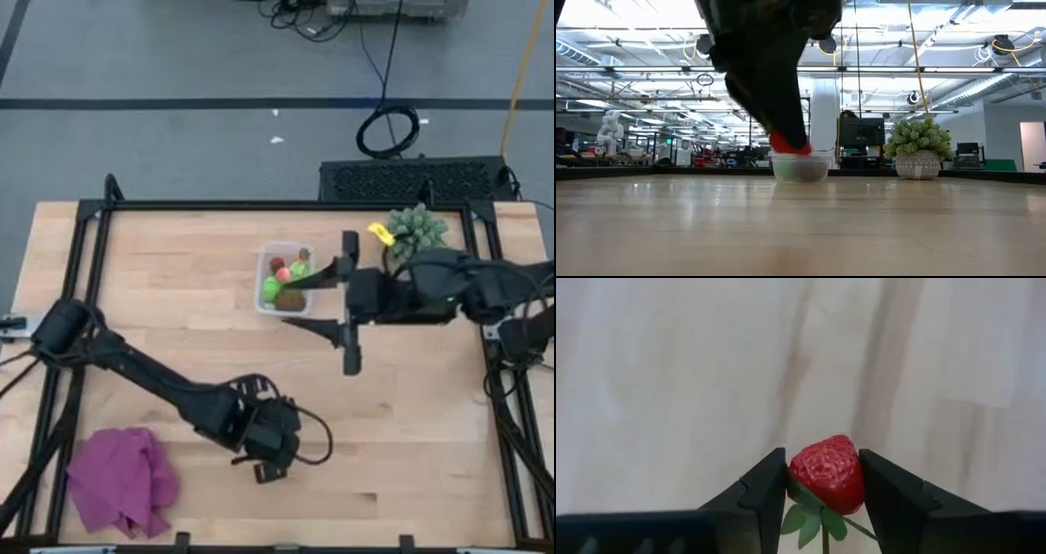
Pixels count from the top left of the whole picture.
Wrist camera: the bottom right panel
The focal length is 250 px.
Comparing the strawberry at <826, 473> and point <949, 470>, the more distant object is point <949, 470>.
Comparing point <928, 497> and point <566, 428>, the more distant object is point <566, 428>.
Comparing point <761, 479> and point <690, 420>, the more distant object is point <690, 420>.
